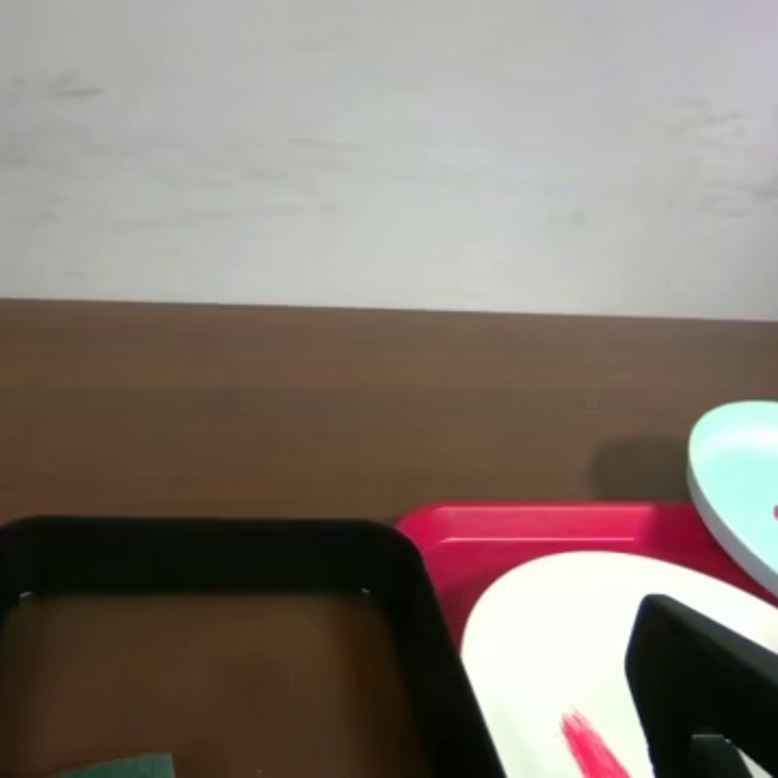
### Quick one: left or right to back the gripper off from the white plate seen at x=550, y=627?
left

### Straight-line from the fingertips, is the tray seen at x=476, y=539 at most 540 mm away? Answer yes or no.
yes

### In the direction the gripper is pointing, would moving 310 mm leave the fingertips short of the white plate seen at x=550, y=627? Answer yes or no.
no

